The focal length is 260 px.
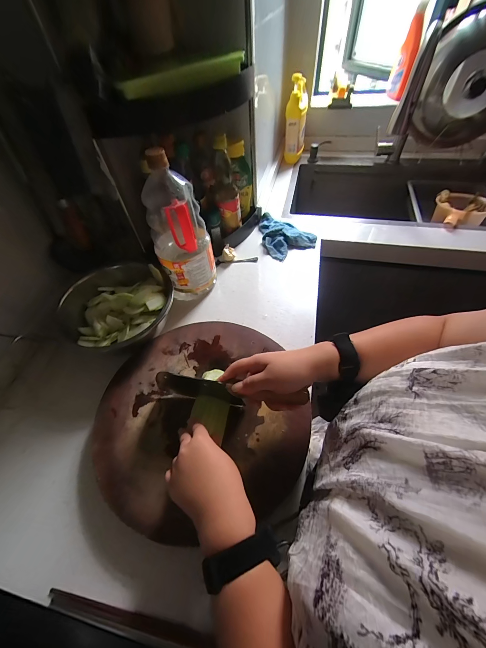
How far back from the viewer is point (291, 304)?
587mm

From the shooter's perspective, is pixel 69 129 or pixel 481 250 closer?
pixel 69 129

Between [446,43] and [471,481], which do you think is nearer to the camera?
[471,481]

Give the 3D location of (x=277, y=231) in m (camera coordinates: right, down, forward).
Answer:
(0.096, -0.254, 0.706)

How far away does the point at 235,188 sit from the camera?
2.098 feet

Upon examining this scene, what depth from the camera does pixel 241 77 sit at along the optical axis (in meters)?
0.487

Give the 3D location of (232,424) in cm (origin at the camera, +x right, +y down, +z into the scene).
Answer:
(-1.7, 15.6, 40.0)

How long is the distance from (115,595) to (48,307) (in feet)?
1.802

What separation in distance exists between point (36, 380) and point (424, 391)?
59.7cm

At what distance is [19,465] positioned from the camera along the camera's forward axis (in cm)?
43.1

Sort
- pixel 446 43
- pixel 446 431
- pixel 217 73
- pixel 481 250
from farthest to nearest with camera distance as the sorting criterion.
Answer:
pixel 446 43 > pixel 481 250 > pixel 217 73 > pixel 446 431

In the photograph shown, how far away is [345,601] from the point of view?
15.5cm

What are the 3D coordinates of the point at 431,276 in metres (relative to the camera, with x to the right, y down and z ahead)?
(0.545, -0.138, 0.740)

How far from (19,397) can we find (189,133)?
2.070ft

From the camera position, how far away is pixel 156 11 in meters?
0.459

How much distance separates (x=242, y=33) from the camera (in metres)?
0.512

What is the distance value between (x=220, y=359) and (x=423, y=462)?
335mm

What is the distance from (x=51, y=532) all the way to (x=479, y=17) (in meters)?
1.486

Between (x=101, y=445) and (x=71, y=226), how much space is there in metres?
0.408

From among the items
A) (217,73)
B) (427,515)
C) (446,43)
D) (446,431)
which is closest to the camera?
(427,515)

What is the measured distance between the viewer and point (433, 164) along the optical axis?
93.7 cm

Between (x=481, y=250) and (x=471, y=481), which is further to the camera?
(x=481, y=250)

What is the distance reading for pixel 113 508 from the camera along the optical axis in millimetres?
345
